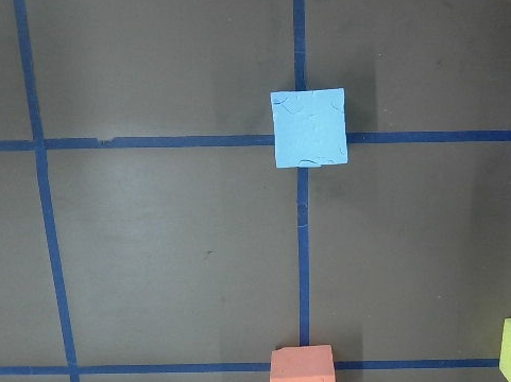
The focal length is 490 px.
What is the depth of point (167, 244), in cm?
48.5
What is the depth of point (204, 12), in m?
0.43
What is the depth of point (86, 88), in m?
0.45
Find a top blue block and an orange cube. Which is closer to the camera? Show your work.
Top blue block: pixel (308, 118), depth: about 39.5 cm
Orange cube: pixel (301, 371), depth: about 46.7 cm
Depths: 39.5 < 46.7
Closer to the camera: top blue block
